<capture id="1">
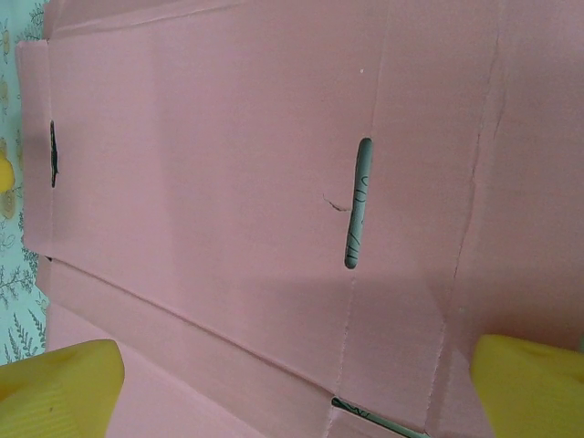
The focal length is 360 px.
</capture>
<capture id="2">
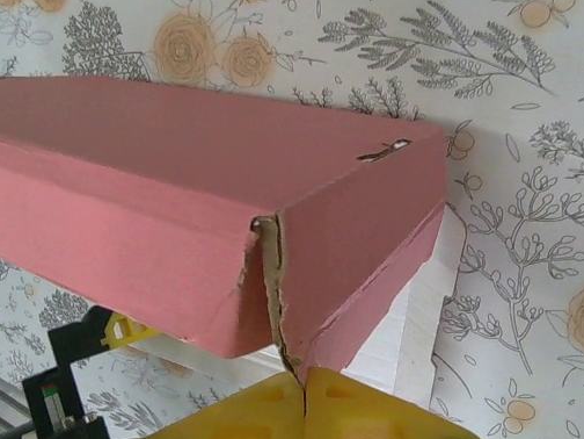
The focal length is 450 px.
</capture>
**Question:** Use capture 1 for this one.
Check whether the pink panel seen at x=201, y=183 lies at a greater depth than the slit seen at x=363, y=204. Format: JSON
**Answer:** {"estimate": true}

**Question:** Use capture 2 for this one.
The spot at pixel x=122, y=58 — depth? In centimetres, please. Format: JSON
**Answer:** {"estimate_cm": 27.5}

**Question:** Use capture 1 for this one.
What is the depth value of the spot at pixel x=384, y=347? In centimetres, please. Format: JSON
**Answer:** {"estimate_cm": 11.0}

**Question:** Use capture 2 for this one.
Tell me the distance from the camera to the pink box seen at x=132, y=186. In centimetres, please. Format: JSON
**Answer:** {"estimate_cm": 8.5}

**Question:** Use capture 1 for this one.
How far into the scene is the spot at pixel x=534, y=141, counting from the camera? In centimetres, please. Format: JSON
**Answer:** {"estimate_cm": 8.5}

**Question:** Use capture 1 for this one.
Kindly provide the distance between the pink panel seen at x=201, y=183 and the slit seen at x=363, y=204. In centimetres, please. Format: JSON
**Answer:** {"estimate_cm": 7.3}

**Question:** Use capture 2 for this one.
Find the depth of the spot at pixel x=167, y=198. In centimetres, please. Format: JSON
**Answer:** {"estimate_cm": 8.1}

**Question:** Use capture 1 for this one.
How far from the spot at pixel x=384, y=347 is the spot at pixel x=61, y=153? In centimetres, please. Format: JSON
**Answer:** {"estimate_cm": 21.6}

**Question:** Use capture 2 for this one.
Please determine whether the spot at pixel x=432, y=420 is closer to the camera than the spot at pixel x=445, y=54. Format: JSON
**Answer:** {"estimate": true}

